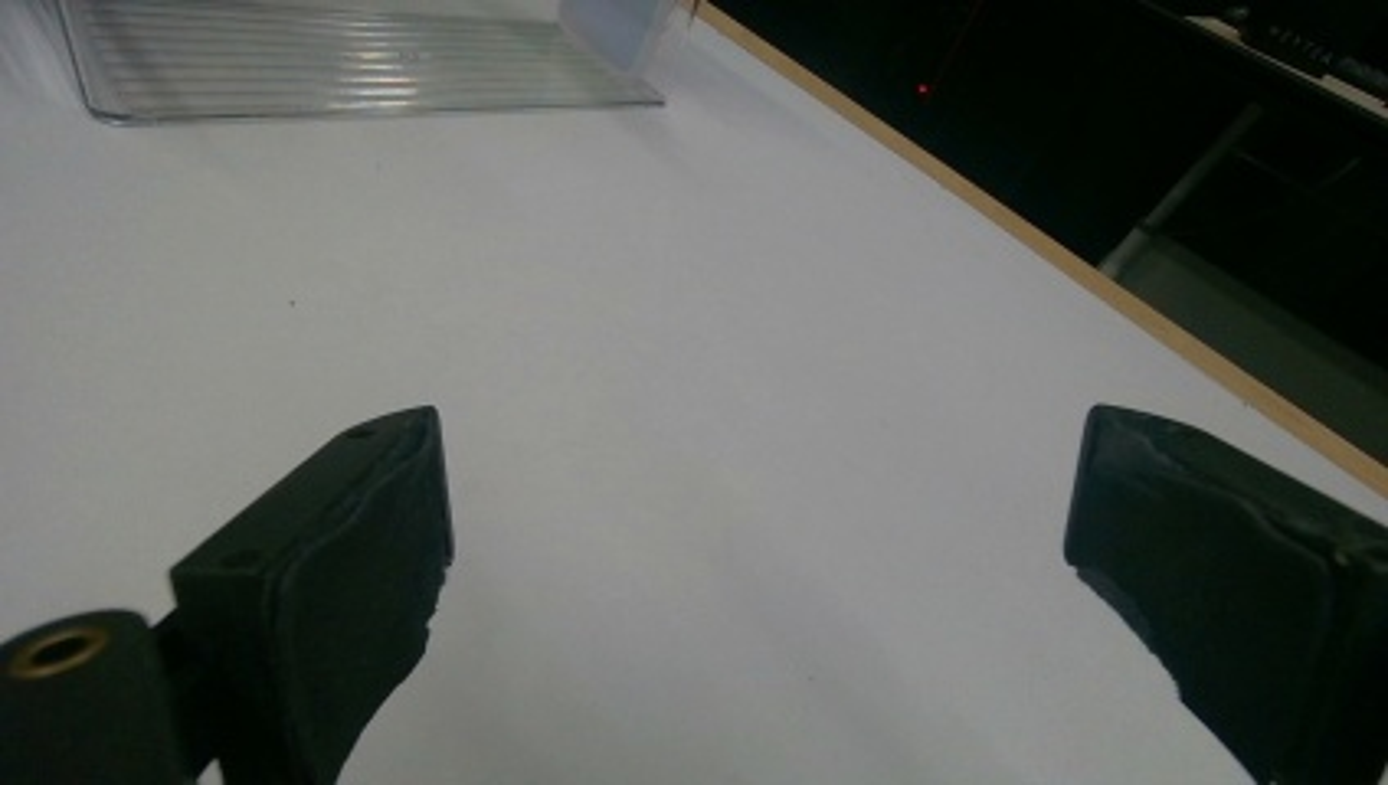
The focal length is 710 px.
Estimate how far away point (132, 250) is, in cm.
19.7
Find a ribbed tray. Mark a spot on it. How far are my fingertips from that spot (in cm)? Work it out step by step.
Where the fingertips would meet: at (748, 446), depth: about 11.2 cm
Ribbed tray: at (181, 60), depth: about 26.6 cm
Forward = object depth - fingertip depth = 26.6 - 11.2 = 15.4 cm
Right of the fingertips: about -20.2 cm
Down from the fingertips: about -13.5 cm
Total distance = sqrt(forward^2 + right^2 + down^2) = sqrt(15.4^2 + (-20.2)^2 + (-13.5)^2) = 28.8 cm
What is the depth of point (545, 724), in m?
0.146
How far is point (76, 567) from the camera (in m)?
0.138
